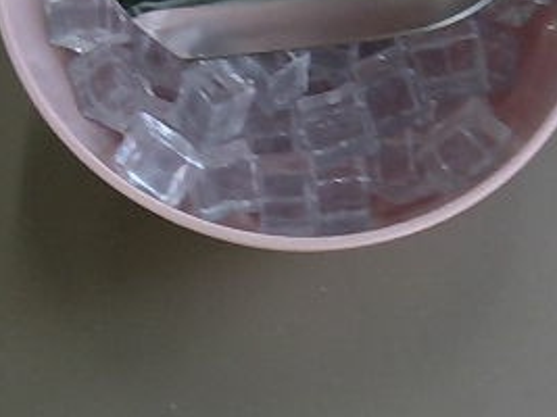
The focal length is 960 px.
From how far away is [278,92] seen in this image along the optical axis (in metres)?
0.344

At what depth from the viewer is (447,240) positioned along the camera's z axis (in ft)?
1.290

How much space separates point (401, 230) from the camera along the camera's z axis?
295 millimetres

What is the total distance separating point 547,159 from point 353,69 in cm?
10.7

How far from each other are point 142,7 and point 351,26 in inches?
2.86

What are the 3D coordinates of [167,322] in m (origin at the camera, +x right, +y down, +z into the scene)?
(-0.044, 0.045, 0.384)

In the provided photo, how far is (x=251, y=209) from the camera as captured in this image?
339mm

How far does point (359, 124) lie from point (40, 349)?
0.154 m

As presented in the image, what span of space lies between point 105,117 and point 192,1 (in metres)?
0.049

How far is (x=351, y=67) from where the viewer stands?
34.5cm

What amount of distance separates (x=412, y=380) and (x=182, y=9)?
0.545 ft

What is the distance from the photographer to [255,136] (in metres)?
0.343

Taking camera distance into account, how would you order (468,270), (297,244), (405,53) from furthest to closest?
(468,270)
(405,53)
(297,244)

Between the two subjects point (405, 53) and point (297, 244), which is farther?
point (405, 53)

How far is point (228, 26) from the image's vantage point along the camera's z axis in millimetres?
334

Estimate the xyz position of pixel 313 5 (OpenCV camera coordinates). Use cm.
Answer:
(1.2, -6.6, 32.5)

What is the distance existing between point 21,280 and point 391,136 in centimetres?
15.9

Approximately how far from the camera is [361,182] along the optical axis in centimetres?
34.0

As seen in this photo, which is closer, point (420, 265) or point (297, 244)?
point (297, 244)

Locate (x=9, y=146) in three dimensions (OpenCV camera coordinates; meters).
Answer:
(-0.110, -0.025, 0.401)

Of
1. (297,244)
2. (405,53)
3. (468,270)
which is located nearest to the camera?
(297,244)

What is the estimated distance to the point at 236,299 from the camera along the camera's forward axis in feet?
1.267
